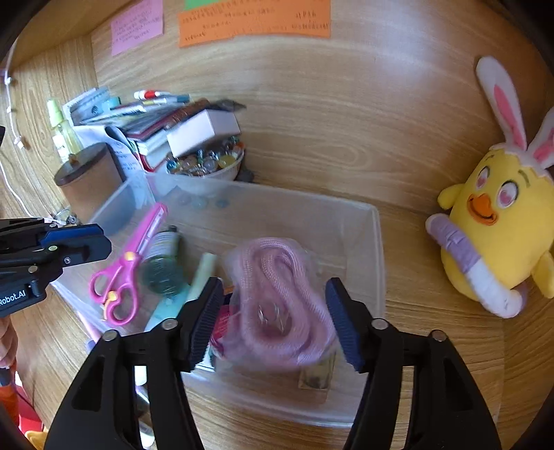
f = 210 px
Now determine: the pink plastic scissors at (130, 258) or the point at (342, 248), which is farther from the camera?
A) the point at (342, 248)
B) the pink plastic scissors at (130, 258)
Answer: A)
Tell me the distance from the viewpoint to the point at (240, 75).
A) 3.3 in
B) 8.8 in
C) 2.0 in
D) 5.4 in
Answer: B)
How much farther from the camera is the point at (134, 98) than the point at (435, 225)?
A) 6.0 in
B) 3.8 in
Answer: B)
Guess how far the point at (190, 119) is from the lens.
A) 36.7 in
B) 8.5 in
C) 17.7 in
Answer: B)
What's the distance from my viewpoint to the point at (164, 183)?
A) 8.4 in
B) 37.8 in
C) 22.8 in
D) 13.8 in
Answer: A)
